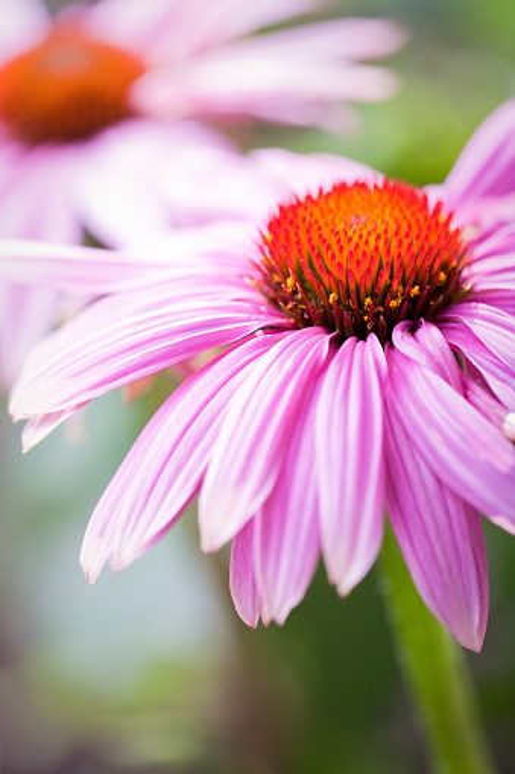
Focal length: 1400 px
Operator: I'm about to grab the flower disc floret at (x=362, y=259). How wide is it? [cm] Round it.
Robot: roughly 3 cm
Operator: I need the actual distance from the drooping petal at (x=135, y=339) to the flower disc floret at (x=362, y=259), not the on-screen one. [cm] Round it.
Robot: roughly 4 cm
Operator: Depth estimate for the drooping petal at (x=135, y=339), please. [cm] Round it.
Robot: roughly 20 cm
